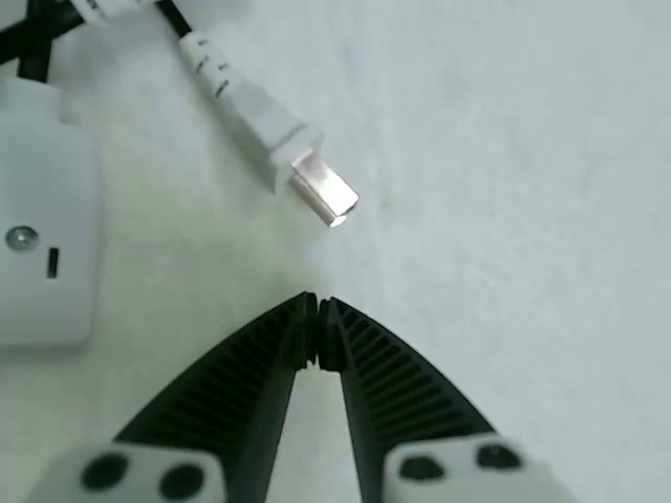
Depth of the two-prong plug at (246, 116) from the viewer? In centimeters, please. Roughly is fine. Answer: 10 centimetres
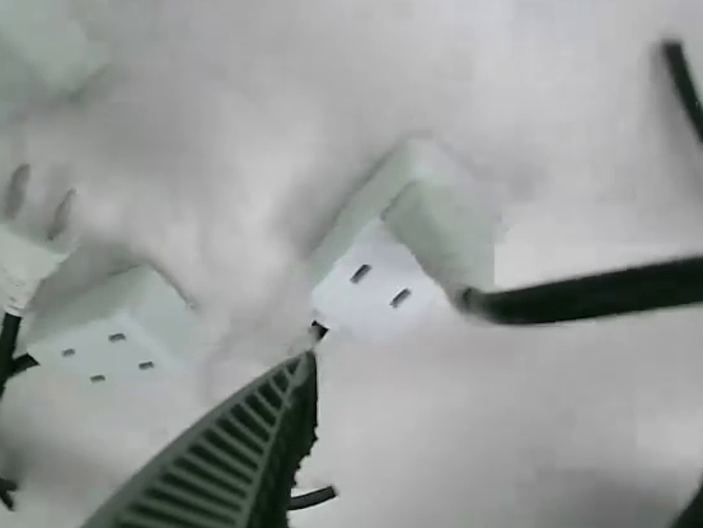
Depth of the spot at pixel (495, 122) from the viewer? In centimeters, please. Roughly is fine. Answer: 14 centimetres
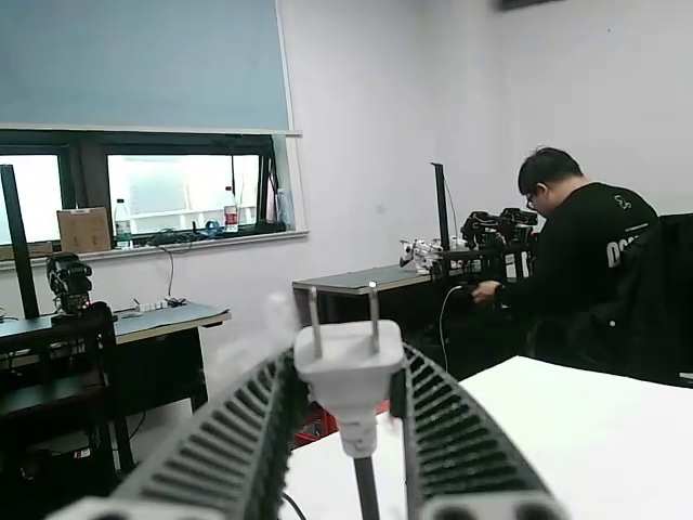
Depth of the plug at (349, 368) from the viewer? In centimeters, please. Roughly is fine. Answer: 11 centimetres
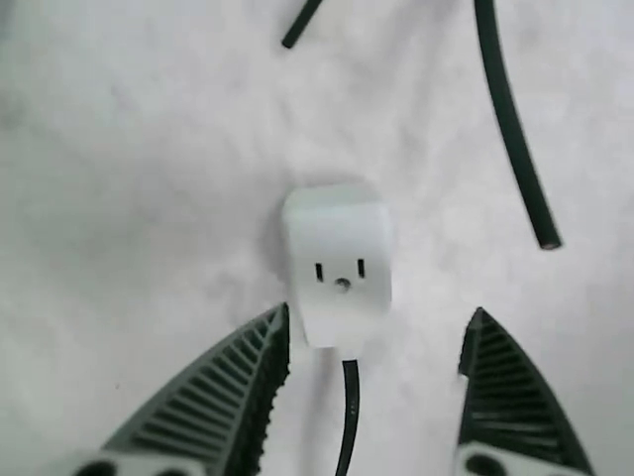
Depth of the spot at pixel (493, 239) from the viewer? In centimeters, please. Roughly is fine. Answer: 14 centimetres
